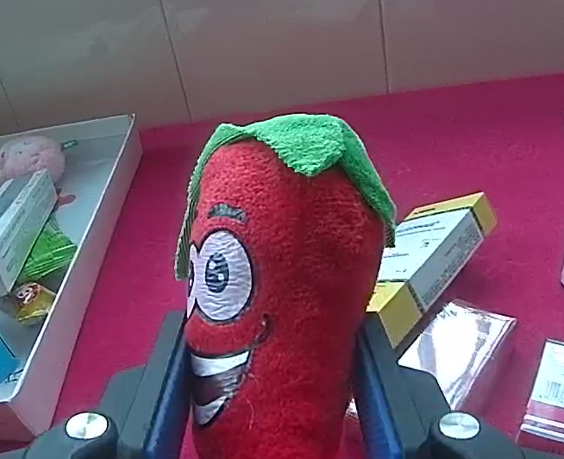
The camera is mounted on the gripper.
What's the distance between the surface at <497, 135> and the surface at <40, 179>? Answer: approximately 14.9 inches
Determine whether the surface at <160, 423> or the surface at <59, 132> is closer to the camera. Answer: the surface at <160, 423>
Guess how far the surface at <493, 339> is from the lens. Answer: approximately 9.3 inches
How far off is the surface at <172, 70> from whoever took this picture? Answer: approximately 19.4 inches
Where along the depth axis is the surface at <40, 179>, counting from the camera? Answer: approximately 15.7 inches
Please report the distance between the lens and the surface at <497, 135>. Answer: approximately 16.3 inches
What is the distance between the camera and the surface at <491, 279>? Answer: approximately 11.6 inches
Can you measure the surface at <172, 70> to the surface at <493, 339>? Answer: approximately 15.3 inches
